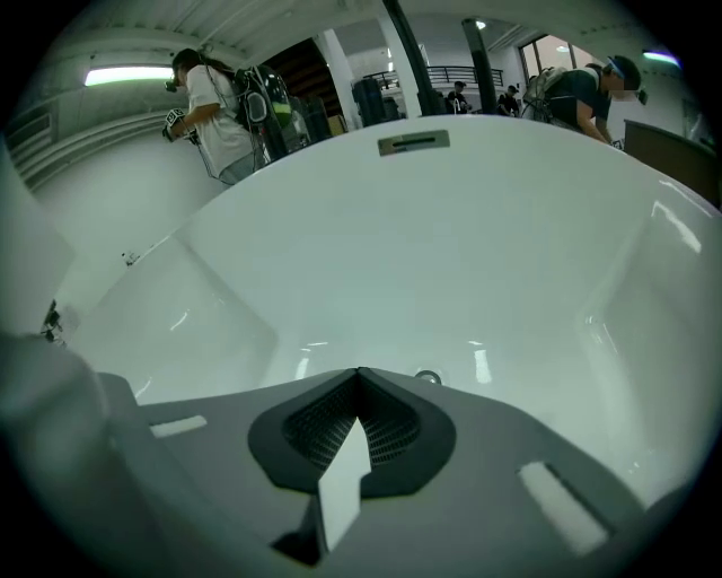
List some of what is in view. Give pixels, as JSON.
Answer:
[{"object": "stopper", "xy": [429, 376]}, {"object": "overflow plate", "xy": [413, 141]}, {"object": "tub", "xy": [339, 248]}]

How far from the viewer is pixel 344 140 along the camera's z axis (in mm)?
258

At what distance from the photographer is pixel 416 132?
0.229 m
